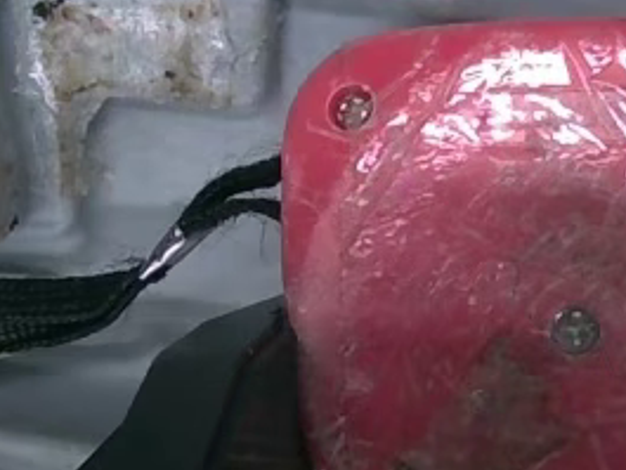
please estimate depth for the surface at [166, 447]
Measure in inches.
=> 2.9
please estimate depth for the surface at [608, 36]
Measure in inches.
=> 3.3
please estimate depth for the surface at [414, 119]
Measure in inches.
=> 3.4
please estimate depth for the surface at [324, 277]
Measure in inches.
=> 3.5
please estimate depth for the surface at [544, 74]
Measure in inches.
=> 3.3
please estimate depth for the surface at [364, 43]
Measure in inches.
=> 3.6
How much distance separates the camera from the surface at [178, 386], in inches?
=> 3.2
